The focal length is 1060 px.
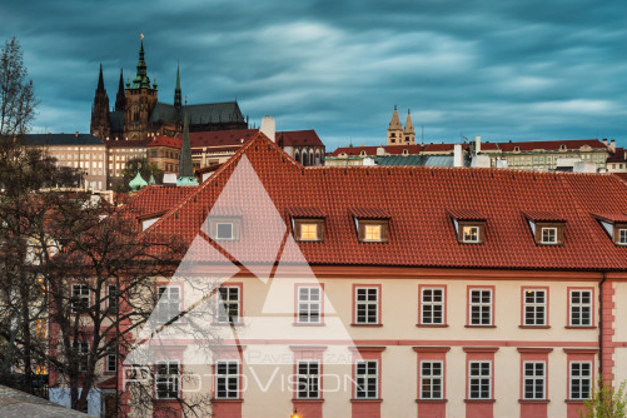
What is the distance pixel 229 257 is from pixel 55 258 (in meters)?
13.3

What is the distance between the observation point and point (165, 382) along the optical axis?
31767 millimetres

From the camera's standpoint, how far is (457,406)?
41728 millimetres

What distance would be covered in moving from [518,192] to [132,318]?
22187mm

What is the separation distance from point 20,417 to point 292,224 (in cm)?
3858

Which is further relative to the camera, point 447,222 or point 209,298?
point 447,222

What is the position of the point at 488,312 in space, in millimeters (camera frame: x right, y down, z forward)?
(7038, 4190, 43226)

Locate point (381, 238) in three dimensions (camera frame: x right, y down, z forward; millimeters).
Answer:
(2738, 1225, 43717)

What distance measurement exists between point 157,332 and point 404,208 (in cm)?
1847

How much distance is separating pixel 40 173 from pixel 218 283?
31.2 ft

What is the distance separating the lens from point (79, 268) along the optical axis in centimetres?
2795

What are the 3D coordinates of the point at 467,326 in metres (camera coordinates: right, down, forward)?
(6.13, 4.70, 42.79)

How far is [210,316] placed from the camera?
34549 mm

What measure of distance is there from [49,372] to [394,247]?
15776 mm

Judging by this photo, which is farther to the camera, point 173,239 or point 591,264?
point 591,264

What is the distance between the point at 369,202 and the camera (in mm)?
45444

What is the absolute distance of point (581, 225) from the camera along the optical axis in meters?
46.5

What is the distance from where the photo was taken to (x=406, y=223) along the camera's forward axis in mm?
44735

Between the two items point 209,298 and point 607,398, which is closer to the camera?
point 209,298

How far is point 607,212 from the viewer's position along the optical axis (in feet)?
156

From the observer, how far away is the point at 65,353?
26779mm
